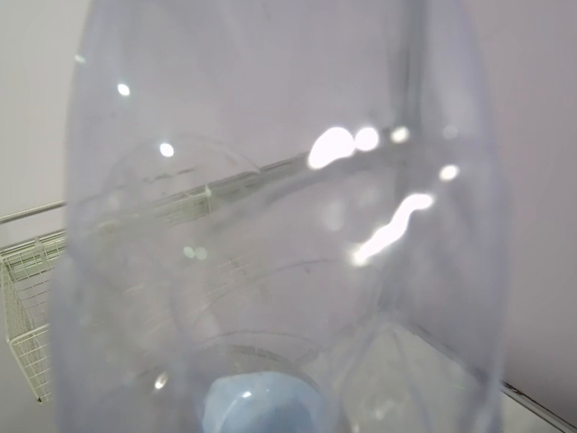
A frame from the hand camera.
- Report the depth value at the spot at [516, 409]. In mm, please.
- about 689 mm
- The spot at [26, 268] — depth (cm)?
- about 45 cm
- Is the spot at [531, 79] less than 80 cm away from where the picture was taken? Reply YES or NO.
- YES
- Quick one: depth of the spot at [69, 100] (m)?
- about 0.44 m
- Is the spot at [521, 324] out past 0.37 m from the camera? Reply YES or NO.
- YES
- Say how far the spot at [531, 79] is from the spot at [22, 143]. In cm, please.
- about 69 cm
